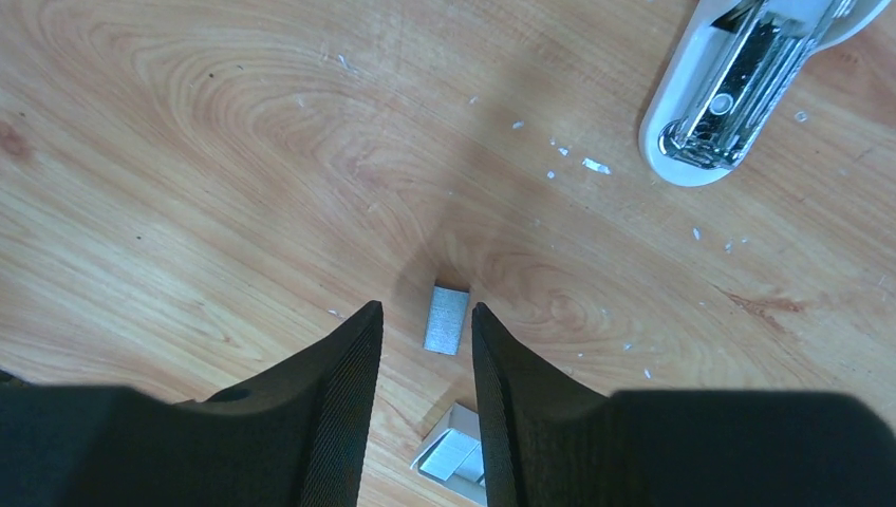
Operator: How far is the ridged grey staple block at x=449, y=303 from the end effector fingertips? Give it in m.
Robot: 0.011
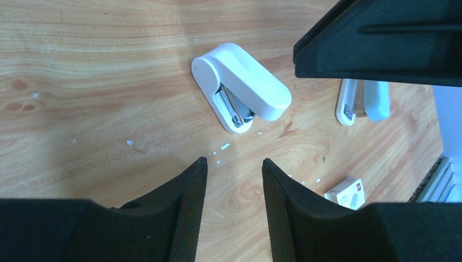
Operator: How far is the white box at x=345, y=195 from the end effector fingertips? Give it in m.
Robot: 0.167
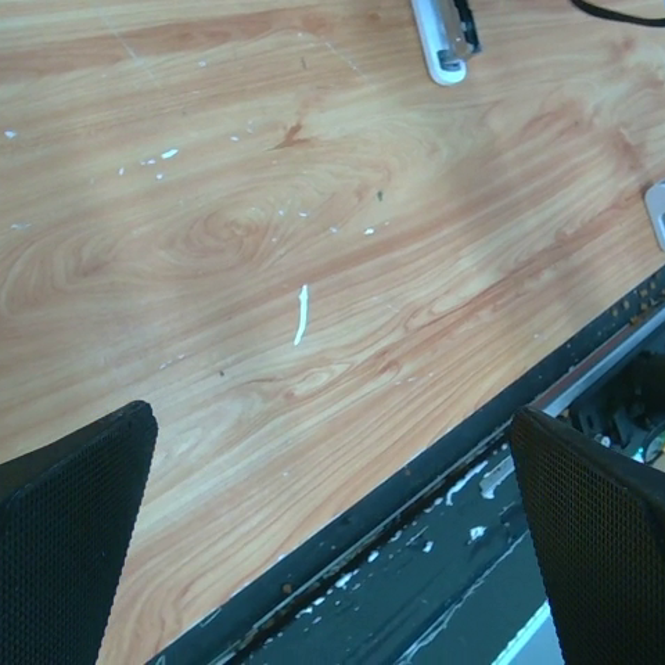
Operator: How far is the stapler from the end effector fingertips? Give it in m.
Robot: 0.332
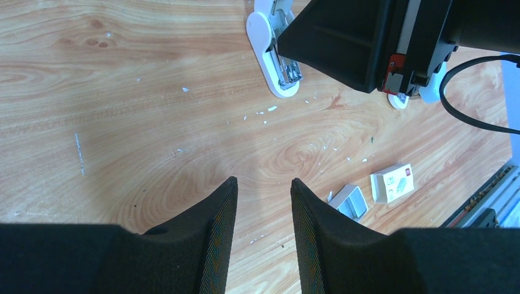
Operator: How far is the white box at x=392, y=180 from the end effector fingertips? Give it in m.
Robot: 0.184
